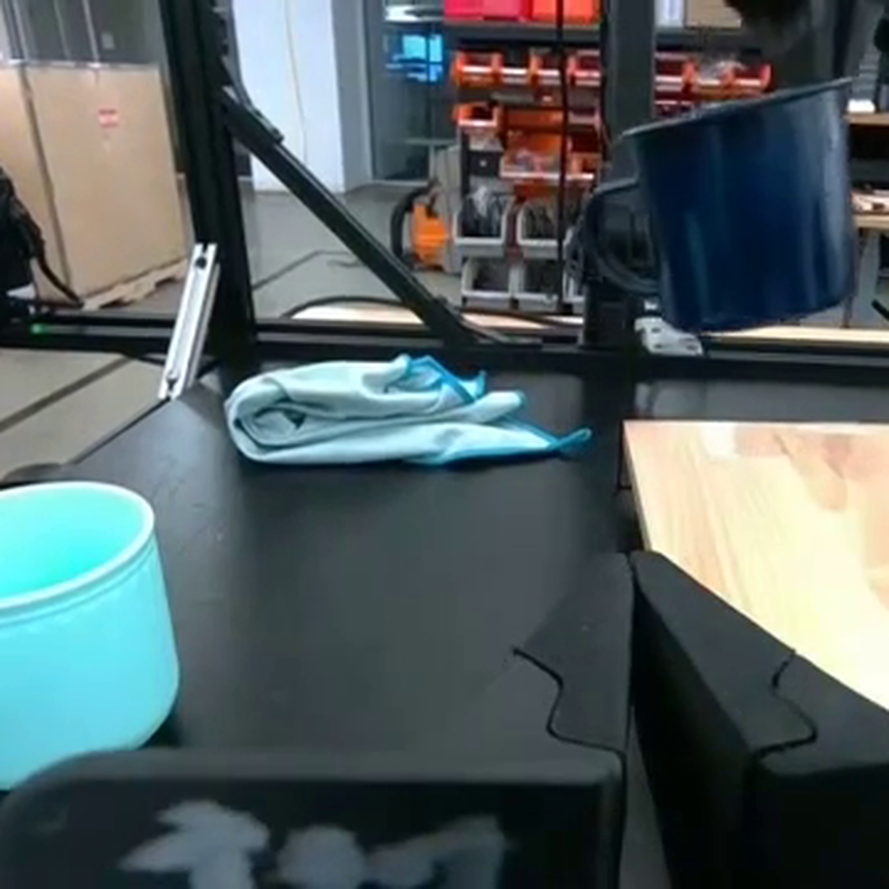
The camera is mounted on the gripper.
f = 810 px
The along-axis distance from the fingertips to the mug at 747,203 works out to 22.8 cm.
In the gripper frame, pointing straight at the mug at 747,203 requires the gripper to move up.
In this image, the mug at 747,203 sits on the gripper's right.
